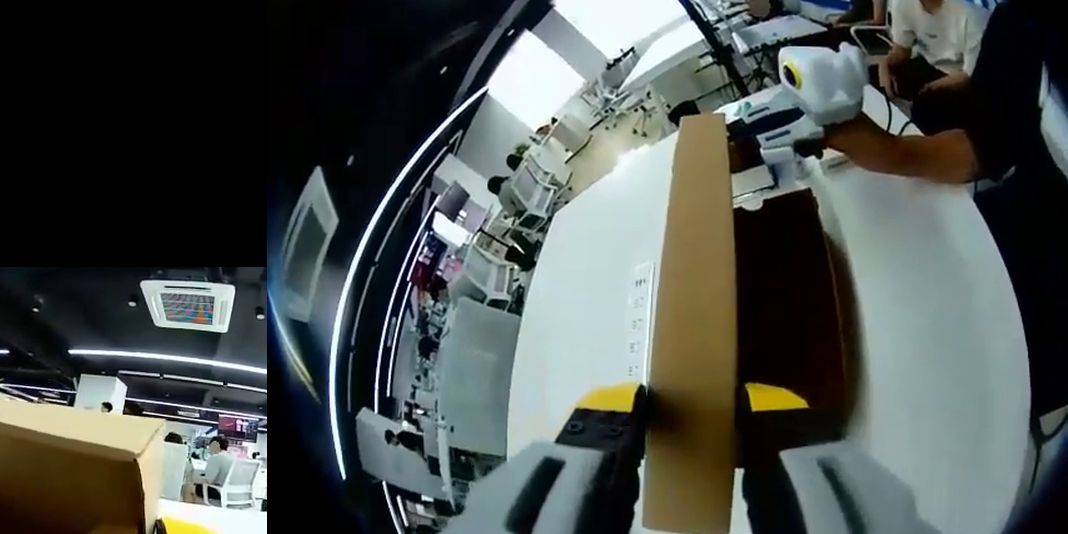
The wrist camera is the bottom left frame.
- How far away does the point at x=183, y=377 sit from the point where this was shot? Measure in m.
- around 4.88 metres
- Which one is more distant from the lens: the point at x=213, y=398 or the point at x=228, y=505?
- the point at x=213, y=398
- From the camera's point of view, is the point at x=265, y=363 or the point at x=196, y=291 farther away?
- the point at x=265, y=363
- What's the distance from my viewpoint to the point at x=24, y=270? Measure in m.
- around 2.29 metres
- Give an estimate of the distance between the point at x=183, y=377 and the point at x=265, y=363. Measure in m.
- around 1.81 metres
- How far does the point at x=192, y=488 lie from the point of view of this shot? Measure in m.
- around 2.64 metres
